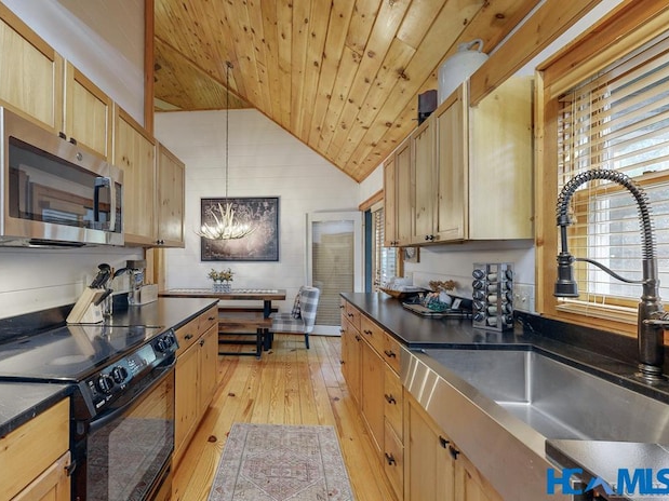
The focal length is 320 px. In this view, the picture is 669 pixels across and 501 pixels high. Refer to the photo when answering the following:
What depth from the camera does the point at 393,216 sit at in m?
2.91

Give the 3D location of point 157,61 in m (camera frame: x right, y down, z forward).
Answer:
(-2.54, -2.73, 4.63)

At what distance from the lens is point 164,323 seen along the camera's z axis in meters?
1.87

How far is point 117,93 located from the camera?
2.47 meters

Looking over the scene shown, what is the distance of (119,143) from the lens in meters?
1.99

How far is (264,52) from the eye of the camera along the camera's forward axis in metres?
3.27

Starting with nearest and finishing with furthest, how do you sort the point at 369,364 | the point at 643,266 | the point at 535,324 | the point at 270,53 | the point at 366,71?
the point at 643,266
the point at 535,324
the point at 369,364
the point at 366,71
the point at 270,53

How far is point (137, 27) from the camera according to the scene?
2812mm

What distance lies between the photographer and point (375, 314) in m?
2.14

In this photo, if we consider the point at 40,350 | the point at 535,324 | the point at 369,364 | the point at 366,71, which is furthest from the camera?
the point at 366,71

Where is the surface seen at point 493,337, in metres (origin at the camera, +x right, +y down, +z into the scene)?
(0.75, 0.41, 1.51)

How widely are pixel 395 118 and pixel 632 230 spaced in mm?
2153

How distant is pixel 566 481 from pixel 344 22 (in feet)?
8.65

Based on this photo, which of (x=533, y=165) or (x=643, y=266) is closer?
(x=643, y=266)

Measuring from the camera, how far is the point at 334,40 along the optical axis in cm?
248

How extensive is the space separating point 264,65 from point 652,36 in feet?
11.0

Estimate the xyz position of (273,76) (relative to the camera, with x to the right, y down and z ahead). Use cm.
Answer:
(-68, -197, 364)

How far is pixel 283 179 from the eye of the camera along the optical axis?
5.28 metres

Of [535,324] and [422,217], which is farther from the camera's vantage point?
[422,217]

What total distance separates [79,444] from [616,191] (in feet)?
6.81

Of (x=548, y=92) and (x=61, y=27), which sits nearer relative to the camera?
(x=548, y=92)

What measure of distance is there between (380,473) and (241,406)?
136 cm

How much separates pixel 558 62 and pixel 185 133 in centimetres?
536
